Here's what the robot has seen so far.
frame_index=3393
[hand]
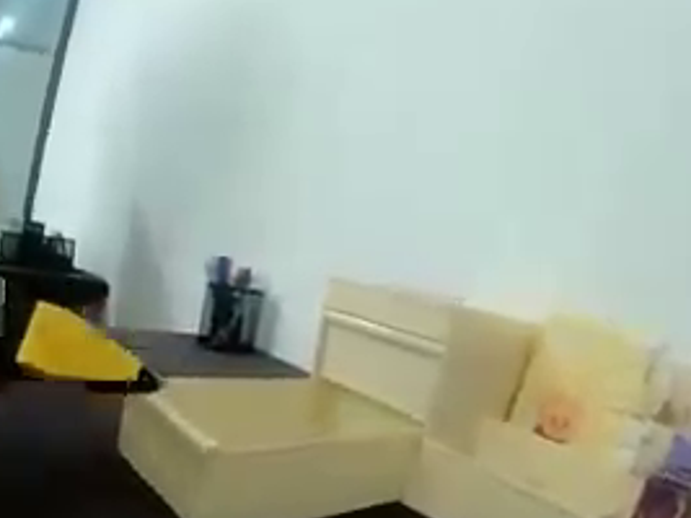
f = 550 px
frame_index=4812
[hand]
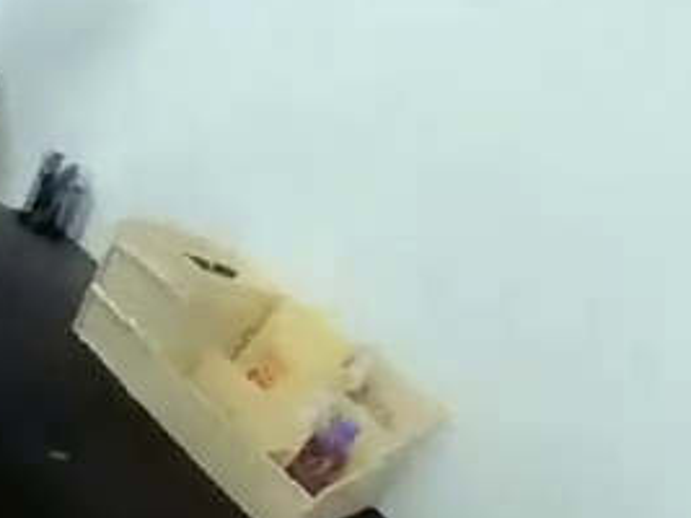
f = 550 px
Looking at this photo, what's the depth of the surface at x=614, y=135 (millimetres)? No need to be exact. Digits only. 561
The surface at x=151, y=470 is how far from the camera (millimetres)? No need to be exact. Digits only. 398
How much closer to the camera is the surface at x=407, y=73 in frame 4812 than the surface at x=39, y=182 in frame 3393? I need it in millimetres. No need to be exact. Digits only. 1538
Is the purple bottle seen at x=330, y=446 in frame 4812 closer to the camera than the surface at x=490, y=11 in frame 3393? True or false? true
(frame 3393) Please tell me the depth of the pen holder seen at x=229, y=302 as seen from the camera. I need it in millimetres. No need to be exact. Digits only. 820
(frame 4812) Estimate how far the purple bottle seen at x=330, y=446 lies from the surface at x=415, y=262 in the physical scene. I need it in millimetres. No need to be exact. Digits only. 259
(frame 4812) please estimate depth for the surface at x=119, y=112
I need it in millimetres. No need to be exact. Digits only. 911
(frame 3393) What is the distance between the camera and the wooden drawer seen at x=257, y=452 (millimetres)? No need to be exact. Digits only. 275
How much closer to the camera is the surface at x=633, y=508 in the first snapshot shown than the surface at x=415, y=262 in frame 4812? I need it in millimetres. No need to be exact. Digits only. 326
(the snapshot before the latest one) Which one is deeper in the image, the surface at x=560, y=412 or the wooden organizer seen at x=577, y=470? surface at x=560, y=412
